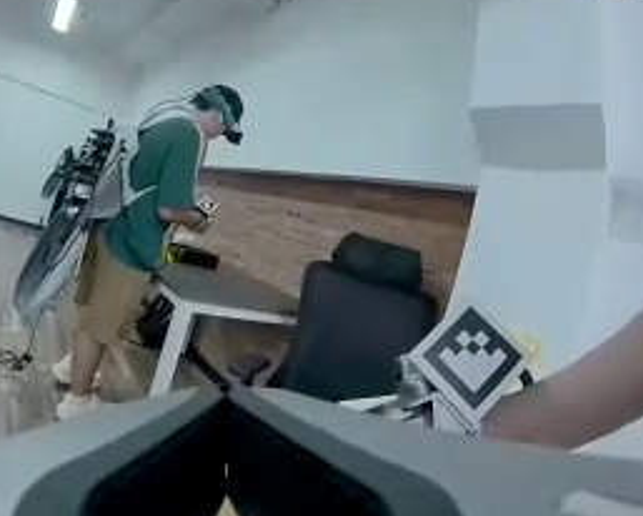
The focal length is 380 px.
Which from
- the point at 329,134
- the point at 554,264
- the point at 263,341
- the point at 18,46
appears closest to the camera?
the point at 554,264

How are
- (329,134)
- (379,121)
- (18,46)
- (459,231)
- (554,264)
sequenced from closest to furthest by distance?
(554,264), (459,231), (379,121), (329,134), (18,46)

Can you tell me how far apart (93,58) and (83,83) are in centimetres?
37.6

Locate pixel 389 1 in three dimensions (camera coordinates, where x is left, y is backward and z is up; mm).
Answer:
(-424, -1775, 1327)

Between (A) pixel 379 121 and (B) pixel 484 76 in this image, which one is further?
(A) pixel 379 121

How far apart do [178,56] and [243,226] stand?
2808 mm

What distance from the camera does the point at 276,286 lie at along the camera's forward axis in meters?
2.187

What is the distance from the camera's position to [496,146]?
4.049 feet

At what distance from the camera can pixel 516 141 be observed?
3.849ft

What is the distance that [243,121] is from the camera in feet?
8.307

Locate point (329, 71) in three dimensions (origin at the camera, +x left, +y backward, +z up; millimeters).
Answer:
(-79, -2014, 1047)

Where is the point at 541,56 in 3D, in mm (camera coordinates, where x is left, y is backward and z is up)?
(-706, -1043, 579)

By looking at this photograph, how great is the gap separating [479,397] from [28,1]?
229.77 inches

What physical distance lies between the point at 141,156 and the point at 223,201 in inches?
57.71

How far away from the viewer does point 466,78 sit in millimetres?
1444

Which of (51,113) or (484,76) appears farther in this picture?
(51,113)

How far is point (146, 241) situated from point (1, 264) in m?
2.555

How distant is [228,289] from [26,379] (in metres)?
1.113

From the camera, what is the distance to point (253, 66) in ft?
8.478

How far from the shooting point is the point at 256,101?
2.470m

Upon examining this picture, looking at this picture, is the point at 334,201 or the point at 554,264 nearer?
the point at 554,264

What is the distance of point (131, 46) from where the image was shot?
408.3cm

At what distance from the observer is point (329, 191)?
205.2 centimetres
